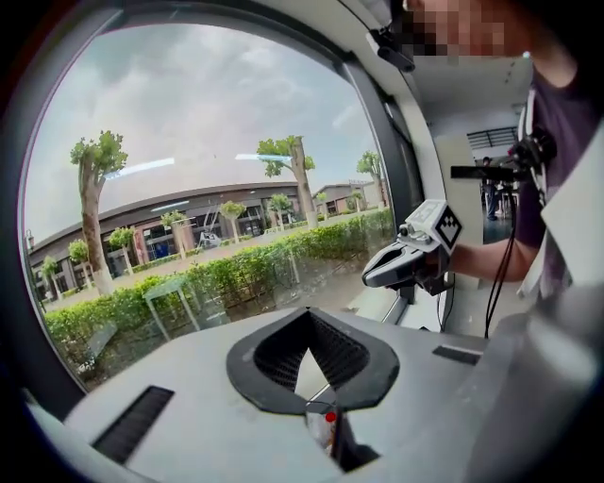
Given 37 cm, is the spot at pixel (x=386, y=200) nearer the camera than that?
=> No.
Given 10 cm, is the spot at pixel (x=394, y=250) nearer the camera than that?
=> No.
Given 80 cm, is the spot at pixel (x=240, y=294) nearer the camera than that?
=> Yes.
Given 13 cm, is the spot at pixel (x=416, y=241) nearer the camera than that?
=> No.
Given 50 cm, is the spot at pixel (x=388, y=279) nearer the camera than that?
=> Yes.
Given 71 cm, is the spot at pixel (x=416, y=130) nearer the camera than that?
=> No.
